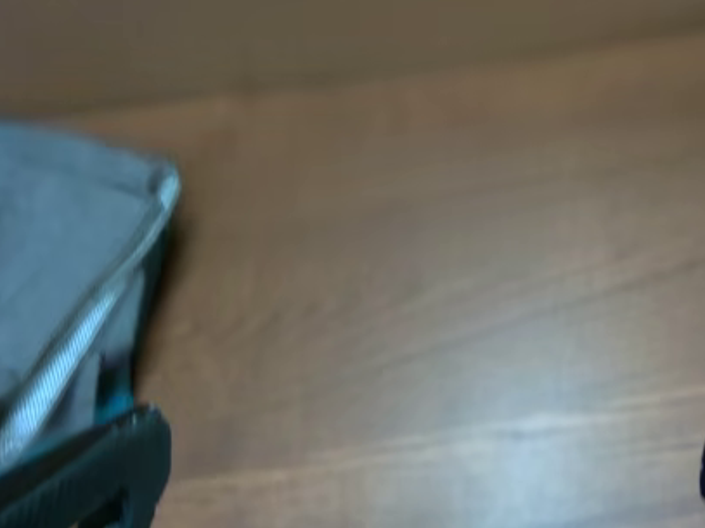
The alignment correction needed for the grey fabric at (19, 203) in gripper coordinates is 11.3 inches left and 2.9 inches down.
